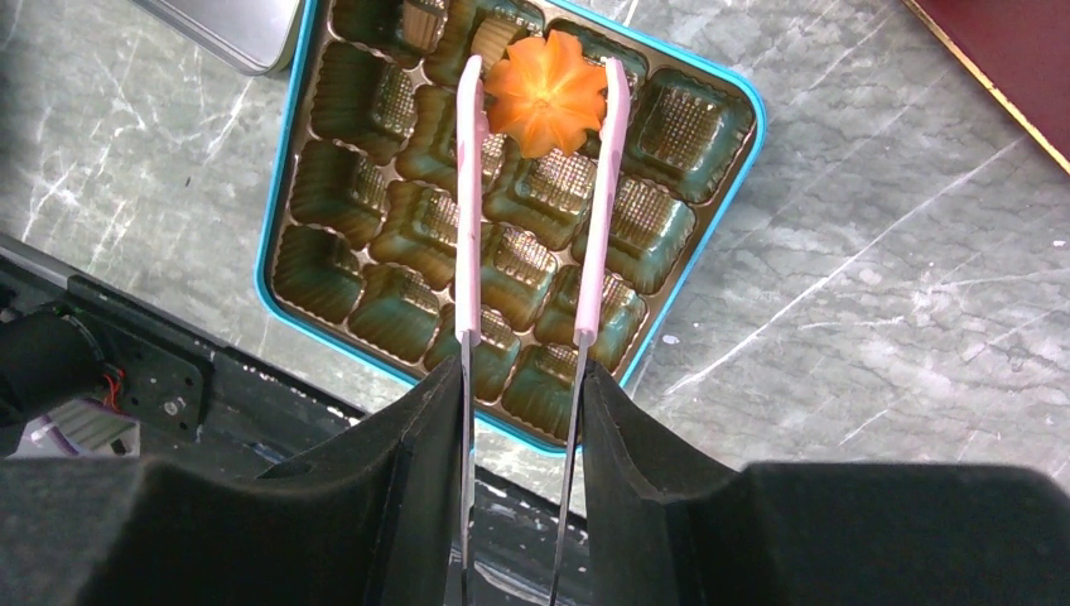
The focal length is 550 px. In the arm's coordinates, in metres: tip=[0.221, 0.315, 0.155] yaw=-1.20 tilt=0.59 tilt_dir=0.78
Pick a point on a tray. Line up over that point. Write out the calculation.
Tray: at (355, 59)
Spot straight below the gripper: (603, 251)
Error right in the picture ≈ -0.109 m
Error up in the picture ≈ 0.087 m
Picture right, in the arm's axes = (cos(yaw), sin(yaw)) = (cos(-1.20), sin(-1.20)) = (0.362, -0.932)
Picture up, in the arm's axes = (-sin(yaw), cos(yaw)) = (0.932, 0.362)
Move = error right · picture right + error up · picture up = -0.109 · (0.362, -0.932) + 0.087 · (0.932, 0.362) = (0.042, 0.133) m
Goal = tip + move = (0.221, 0.315) + (0.042, 0.133) = (0.263, 0.448) m
Distance to move = √(0.042² + 0.133²) = 0.139 m
Lined up before moving (within 0.02 m)? 0.139 ≥ 0.02, so no
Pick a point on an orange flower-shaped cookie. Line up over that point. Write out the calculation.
Orange flower-shaped cookie: at (544, 85)
Spot straight below the gripper: (603, 251)
Error right in the picture ≈ -0.001 m
Error up in the picture ≈ 0.073 m
Picture right, in the arm's axes = (cos(yaw), sin(yaw)) = (cos(-1.20), sin(-1.20)) = (0.362, -0.932)
Picture up, in the arm's axes = (-sin(yaw), cos(yaw)) = (0.932, 0.362)
Move = error right · picture right + error up · picture up = -0.001 · (0.362, -0.932) + 0.073 · (0.932, 0.362) = (0.068, 0.027) m
Goal = tip + move = (0.221, 0.315) + (0.068, 0.027) = (0.289, 0.342) m
Distance to move = √(0.068² + 0.027²) = 0.073 m
Lined up before moving (within 0.02 m)? 0.073 ≥ 0.02, so no
